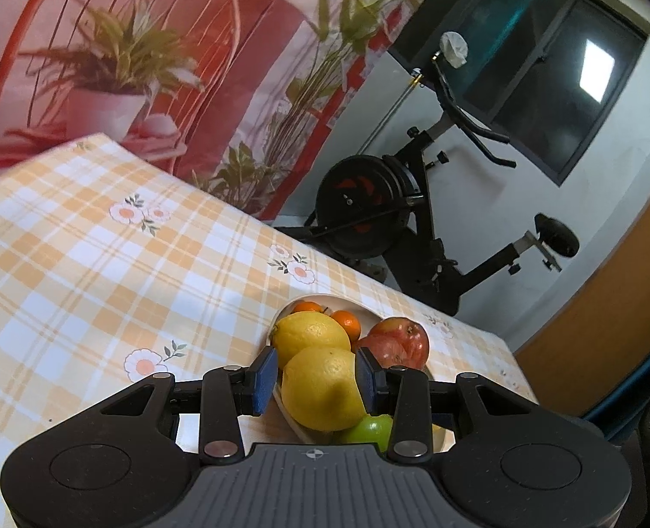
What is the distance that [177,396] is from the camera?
0.088 metres

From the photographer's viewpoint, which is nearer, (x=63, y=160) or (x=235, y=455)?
(x=235, y=455)

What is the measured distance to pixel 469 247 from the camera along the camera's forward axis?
1.398m

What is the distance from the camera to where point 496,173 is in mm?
1302

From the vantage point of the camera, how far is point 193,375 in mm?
204

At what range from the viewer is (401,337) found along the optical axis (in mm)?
293

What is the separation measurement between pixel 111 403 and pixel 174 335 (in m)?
0.161

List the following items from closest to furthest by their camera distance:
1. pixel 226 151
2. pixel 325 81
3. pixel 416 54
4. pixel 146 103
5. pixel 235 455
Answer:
pixel 235 455, pixel 146 103, pixel 226 151, pixel 325 81, pixel 416 54

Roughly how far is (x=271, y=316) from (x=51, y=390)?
0.208 m

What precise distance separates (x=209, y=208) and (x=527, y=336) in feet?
4.627

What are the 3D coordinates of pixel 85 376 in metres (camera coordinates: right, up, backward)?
(-0.150, -0.069, -0.150)

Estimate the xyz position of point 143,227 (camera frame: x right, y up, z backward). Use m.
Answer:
(-0.181, 0.038, -0.285)

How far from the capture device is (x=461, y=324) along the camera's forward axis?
573 millimetres

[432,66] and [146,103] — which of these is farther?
[432,66]

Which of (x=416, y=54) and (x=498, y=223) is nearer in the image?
(x=498, y=223)

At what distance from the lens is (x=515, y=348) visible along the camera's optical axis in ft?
4.098

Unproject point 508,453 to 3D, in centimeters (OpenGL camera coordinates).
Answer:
(4.0, -4.0, -5.1)

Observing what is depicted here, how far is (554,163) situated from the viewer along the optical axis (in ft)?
3.948

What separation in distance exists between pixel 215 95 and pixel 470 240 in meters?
1.252

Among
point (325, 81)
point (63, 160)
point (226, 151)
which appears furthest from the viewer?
point (325, 81)

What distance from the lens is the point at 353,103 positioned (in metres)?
1.384

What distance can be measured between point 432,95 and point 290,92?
1.098m

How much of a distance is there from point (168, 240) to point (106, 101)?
290mm
